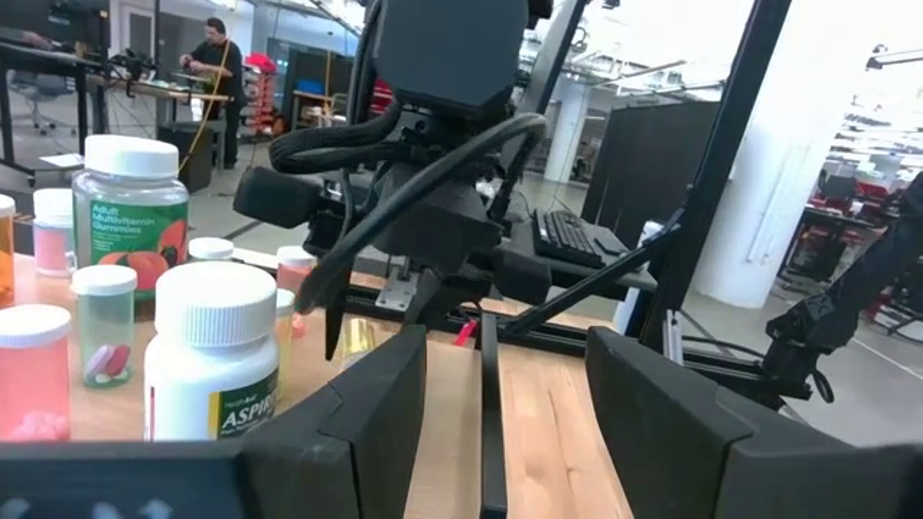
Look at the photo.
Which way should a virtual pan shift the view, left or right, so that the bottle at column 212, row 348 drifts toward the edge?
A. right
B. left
A
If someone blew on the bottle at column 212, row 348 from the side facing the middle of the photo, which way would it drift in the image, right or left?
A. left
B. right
A
